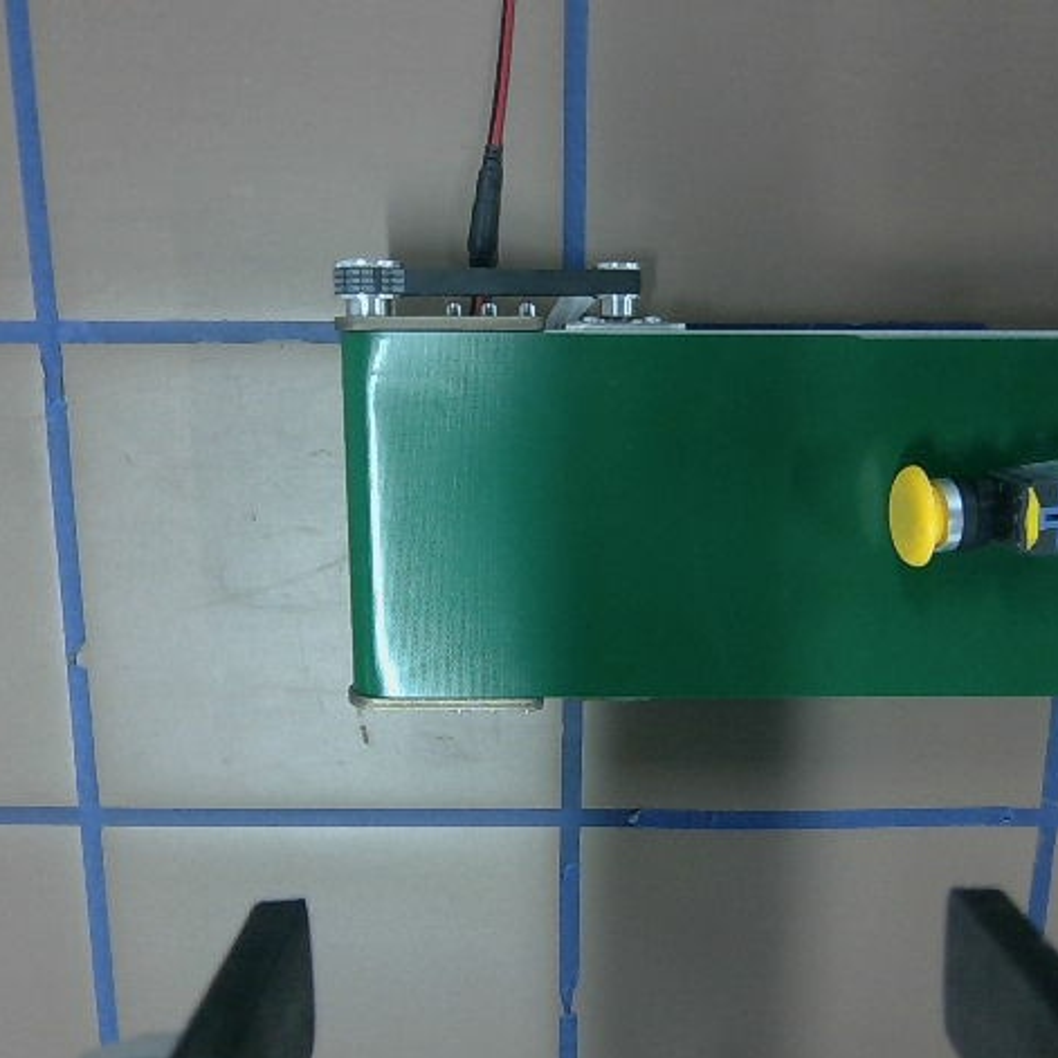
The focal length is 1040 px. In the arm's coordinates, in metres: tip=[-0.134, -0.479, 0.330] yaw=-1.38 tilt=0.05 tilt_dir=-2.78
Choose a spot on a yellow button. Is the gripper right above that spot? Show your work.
Yellow button: at (1005, 515)
Where the gripper would land: (567, 576)
Offset right in the picture ~ 0.165 m
Offset up in the picture ~ 0.024 m
Picture right, in the arm's axes = (cos(yaw), sin(yaw)) = (cos(-1.38), sin(-1.38)) = (0.190, -0.982)
Picture up, in the arm's axes = (-sin(yaw), cos(yaw)) = (0.982, 0.190)
Move = offset right * picture right + offset up * picture up = 0.165 * (0.190, -0.982) + 0.024 * (0.982, 0.190) = (0.055, -0.157) m
Goal = tip + move = (-0.134, -0.479) + (0.055, -0.157) = (-0.079, -0.636) m
Length of the move = sqrt(0.055**2 + (-0.157)**2) = 0.166 m
Lined up (within 0.02 m)? 0.166 >= 0.02, so no
